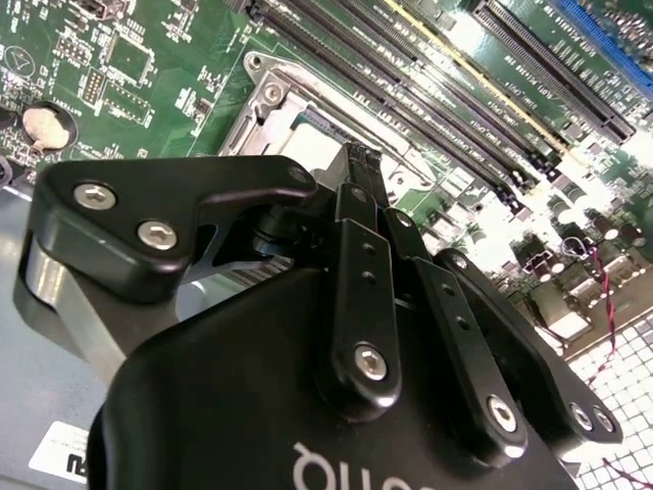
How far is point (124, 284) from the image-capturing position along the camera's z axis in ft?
0.233

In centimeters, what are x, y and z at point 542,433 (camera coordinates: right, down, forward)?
(4.9, 4.3, 9.1)

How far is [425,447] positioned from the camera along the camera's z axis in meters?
0.068

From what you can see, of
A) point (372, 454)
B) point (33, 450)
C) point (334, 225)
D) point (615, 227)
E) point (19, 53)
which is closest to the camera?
point (372, 454)

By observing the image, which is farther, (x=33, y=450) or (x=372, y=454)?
(x=33, y=450)

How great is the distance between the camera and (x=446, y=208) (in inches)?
8.01

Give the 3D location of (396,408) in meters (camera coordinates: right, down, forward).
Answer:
(0.013, 0.029, 0.072)

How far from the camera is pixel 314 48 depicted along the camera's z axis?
0.164 meters

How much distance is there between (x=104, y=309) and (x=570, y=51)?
0.190m

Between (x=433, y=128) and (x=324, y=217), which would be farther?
(x=433, y=128)

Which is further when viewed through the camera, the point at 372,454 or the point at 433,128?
the point at 433,128

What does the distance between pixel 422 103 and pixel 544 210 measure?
3.48 inches

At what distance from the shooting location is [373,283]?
0.089m

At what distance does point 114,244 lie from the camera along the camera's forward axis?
69mm

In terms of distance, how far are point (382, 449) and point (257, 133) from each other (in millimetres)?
149

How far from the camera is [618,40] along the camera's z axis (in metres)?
0.146

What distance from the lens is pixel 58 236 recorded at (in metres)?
0.070

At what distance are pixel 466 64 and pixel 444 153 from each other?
39 millimetres

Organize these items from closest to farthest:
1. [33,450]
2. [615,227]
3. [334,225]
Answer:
[334,225]
[33,450]
[615,227]

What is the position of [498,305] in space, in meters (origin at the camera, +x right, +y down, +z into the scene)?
(0.050, 0.018, 0.116)

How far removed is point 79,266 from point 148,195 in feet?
0.061

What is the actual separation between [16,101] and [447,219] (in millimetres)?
213

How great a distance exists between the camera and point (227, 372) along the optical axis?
0.062 meters
